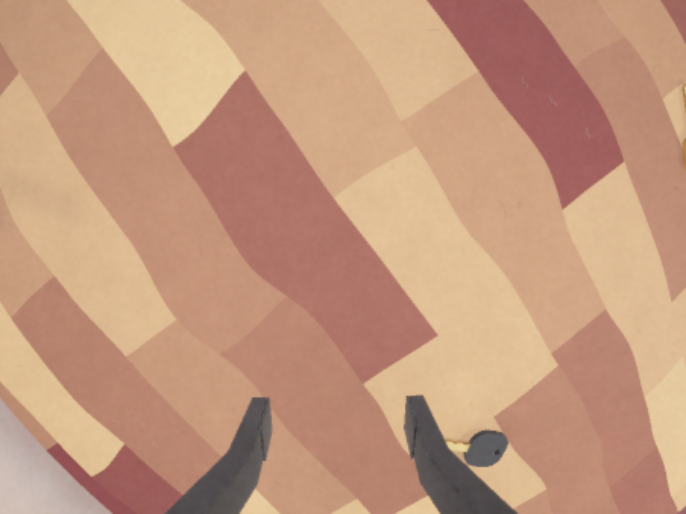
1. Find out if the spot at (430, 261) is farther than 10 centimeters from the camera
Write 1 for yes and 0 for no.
1
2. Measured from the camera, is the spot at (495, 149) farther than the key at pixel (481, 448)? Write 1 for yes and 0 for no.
0
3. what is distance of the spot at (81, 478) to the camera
Roughly 22.4 centimeters.
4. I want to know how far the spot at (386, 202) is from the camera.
That's 19.6 centimeters.
